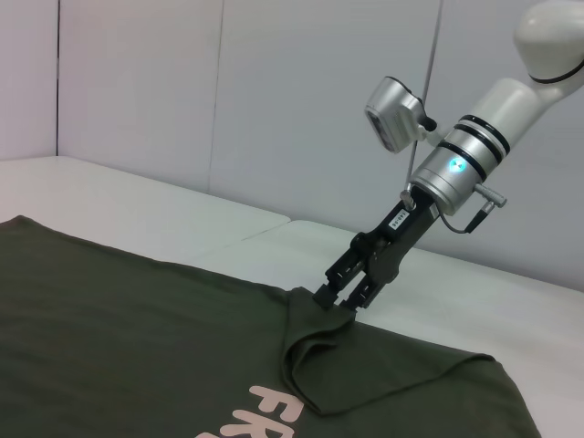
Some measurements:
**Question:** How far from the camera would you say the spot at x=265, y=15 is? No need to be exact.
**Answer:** approximately 90 centimeters

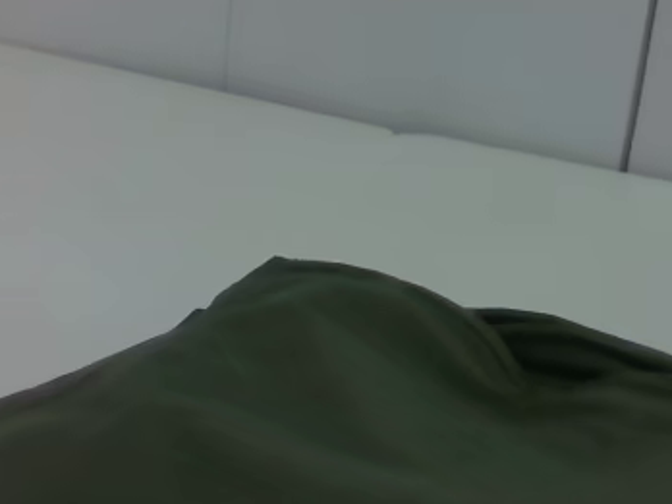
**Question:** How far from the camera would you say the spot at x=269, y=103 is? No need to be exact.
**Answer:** approximately 103 centimeters

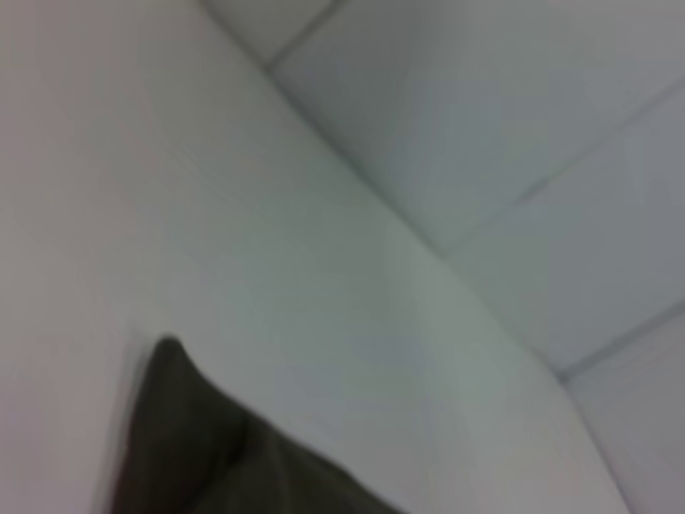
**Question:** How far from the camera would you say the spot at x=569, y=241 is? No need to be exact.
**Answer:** approximately 101 centimeters

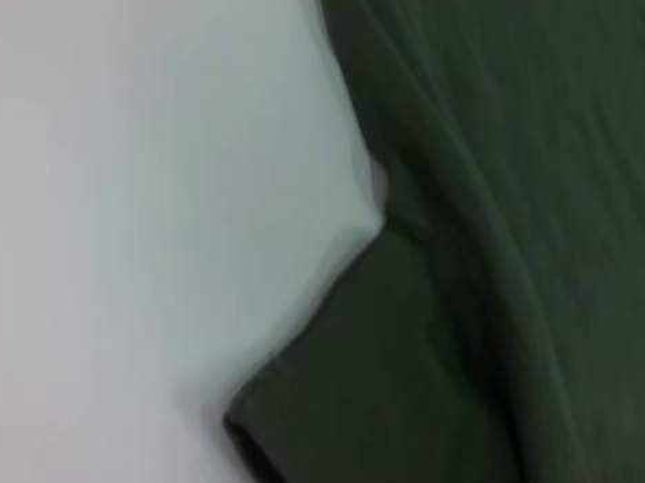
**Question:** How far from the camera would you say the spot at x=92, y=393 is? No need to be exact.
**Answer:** approximately 17 centimeters

